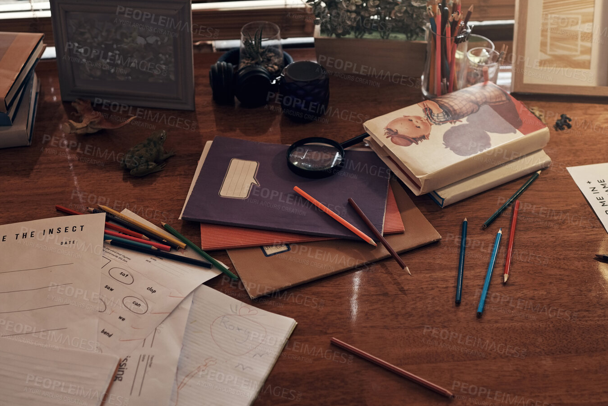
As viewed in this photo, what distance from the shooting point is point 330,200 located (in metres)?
1.02

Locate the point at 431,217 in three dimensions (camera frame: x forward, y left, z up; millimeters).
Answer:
(1029, -236, -27)

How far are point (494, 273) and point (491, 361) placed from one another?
17 cm

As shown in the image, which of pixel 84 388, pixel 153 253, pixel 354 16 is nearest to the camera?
pixel 84 388

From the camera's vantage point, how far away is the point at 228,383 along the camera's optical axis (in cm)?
77

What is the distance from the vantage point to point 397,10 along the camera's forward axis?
4.16ft

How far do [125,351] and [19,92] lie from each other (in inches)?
26.8

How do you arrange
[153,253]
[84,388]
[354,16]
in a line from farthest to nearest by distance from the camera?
[354,16], [153,253], [84,388]

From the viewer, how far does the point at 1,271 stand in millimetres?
900

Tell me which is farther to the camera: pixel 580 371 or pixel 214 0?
pixel 214 0

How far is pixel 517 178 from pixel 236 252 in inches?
22.6

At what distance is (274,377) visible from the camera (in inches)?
30.9

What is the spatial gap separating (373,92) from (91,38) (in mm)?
649

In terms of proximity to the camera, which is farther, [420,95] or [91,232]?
[420,95]

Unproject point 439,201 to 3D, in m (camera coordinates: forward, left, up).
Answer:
(1.04, -0.25, 0.00)

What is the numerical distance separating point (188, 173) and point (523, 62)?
82cm

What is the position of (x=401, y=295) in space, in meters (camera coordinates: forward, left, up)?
(0.90, -0.16, -0.15)

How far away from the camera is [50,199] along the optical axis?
1.04 meters

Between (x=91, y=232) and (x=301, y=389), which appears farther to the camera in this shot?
(x=91, y=232)

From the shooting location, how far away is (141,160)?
1.10 m

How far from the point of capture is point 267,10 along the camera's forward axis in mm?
1494

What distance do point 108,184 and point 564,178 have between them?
35.3 inches

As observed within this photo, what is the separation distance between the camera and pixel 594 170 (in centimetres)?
112
